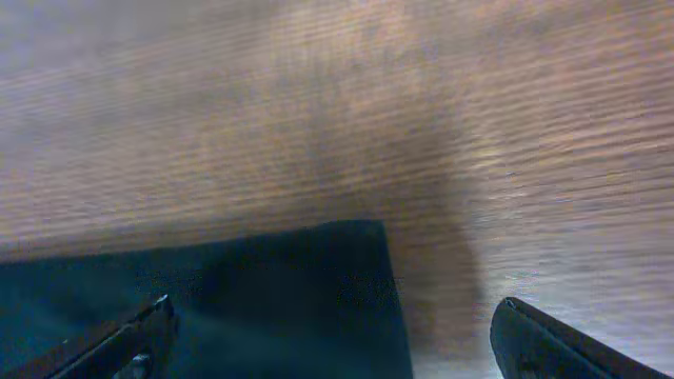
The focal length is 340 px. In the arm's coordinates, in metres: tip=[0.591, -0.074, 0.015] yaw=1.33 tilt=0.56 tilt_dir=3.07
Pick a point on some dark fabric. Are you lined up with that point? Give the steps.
Dark fabric: pixel (284, 298)
Spot straight below the gripper: (338, 301)
Gap right in the picture ≈ -0.018 m
Gap up in the picture ≈ 0.001 m
Picture right, in the arm's axes = (cos(yaw), sin(yaw)) = (cos(1.33), sin(1.33)) = (0.238, 0.971)
Picture up, in the arm's axes = (-sin(yaw), cos(yaw)) = (-0.971, 0.238)
Move = gap right × picture right + gap up × picture up = -0.018 × (0.238, 0.971) + 0.001 × (-0.971, 0.238) = (-0.005, -0.017) m
Goal = tip + move = (0.591, -0.074) + (-0.005, -0.017) = (0.586, -0.091) m
Length of the move = √((-0.005)² + (-0.017)²) = 0.018 m
Lined up (within 0.02 m)? 0.018 < 0.02, so yes
